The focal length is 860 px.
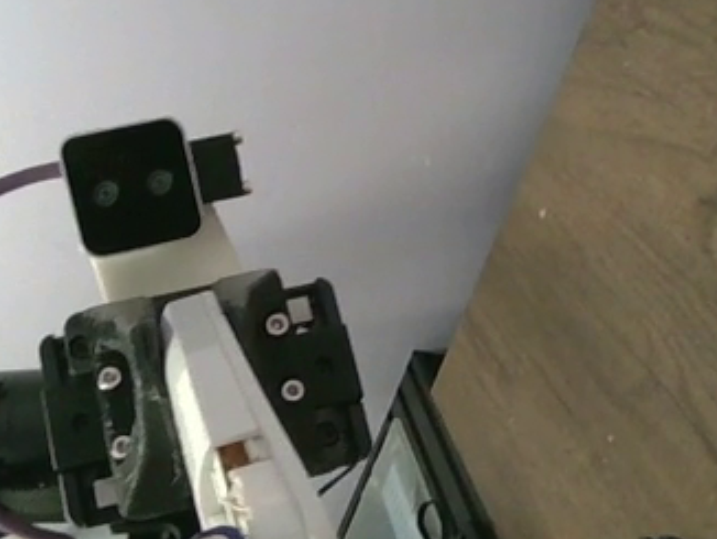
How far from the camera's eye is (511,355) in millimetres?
654

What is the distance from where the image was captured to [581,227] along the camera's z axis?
0.59 meters

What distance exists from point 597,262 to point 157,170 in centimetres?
36.9

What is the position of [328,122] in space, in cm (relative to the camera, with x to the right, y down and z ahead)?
(-2.5, -12.1, 70.8)

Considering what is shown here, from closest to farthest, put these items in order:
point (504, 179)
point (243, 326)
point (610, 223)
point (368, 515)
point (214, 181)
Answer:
point (243, 326)
point (214, 181)
point (610, 223)
point (504, 179)
point (368, 515)

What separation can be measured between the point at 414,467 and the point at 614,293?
0.30 meters

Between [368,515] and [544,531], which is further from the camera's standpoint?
[368,515]

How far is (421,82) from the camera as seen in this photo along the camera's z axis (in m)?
0.71

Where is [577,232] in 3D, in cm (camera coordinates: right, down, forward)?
(15.1, -2.6, 60.0)

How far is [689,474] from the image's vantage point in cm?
45.5

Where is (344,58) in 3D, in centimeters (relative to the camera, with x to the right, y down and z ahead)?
(-1.2, -16.8, 68.5)

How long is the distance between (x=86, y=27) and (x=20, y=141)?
0.10 m

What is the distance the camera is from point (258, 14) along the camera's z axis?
2.146 ft

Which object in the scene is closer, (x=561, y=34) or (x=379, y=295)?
(x=561, y=34)

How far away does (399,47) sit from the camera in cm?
69.0

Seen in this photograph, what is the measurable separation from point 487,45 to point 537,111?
0.253 ft

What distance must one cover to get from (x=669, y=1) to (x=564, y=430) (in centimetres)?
28.3

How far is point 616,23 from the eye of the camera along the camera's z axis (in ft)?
1.97

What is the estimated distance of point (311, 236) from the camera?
75.6 cm

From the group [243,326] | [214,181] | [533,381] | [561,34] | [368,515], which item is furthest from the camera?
[368,515]

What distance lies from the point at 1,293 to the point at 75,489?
49.0 cm

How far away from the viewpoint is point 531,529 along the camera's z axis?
58.6cm
